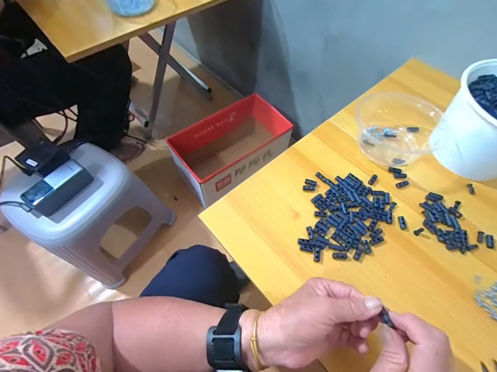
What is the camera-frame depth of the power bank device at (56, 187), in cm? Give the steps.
Edges: (32, 208), (83, 166)
True size across the view: about 15.1 cm
Size in pixels = sqrt((83 - 32)^2 + (208 - 166)^2) = 66 px
Focal length: about 250 px
Distance = focal length * true size / size in pixels = 250 * 15.1 / 66 = 57.2 cm
